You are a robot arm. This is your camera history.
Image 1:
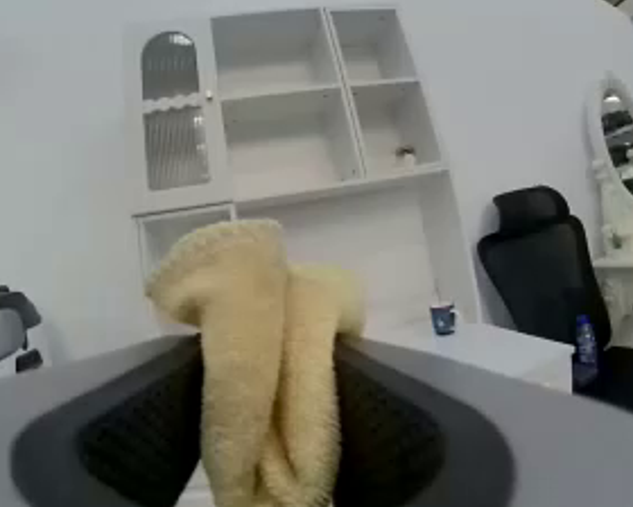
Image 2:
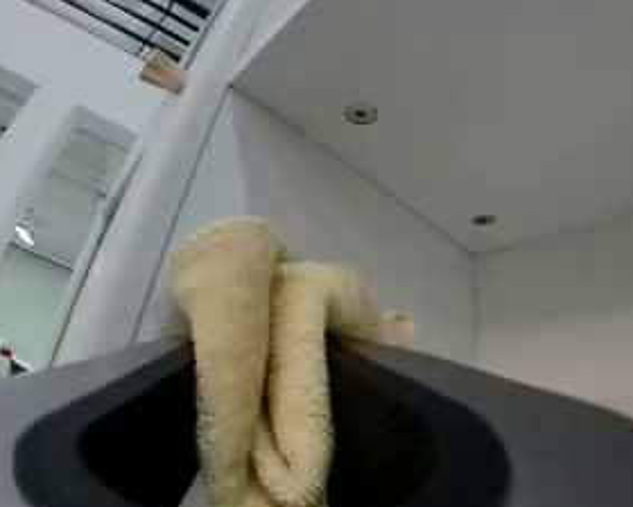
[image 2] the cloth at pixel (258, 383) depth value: 87 millimeters
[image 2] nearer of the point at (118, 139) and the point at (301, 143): the point at (301, 143)
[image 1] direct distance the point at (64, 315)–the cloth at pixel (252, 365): 1359 millimeters
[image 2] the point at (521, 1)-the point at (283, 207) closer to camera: the point at (521, 1)
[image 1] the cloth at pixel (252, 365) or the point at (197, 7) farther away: the point at (197, 7)
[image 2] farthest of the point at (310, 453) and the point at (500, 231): the point at (500, 231)
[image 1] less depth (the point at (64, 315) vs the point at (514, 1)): the point at (64, 315)
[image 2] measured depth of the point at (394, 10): 97 millimeters
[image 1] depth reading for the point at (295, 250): 1233 millimeters
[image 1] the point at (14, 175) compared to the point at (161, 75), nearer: the point at (161, 75)
